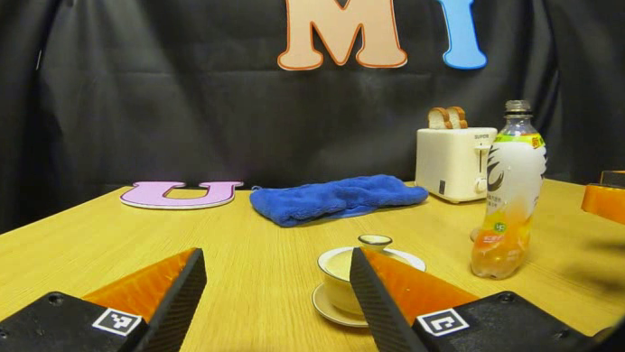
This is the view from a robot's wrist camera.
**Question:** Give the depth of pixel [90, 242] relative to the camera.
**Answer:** 319 millimeters

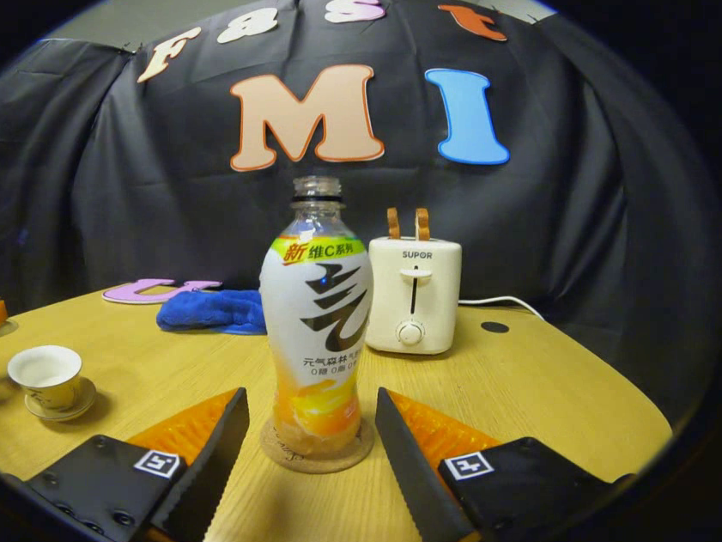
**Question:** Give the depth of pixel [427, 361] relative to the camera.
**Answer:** 359 millimeters

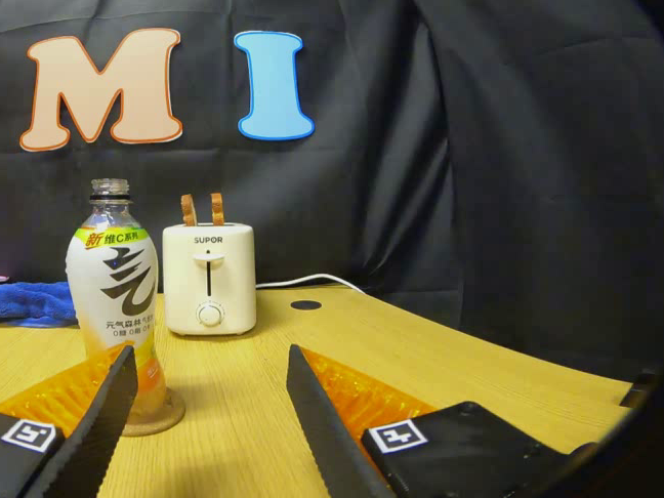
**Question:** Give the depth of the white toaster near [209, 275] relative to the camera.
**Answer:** 407 millimeters

